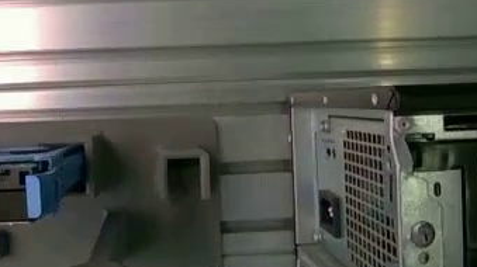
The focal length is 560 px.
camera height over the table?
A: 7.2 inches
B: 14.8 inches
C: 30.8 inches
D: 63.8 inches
B: 14.8 inches
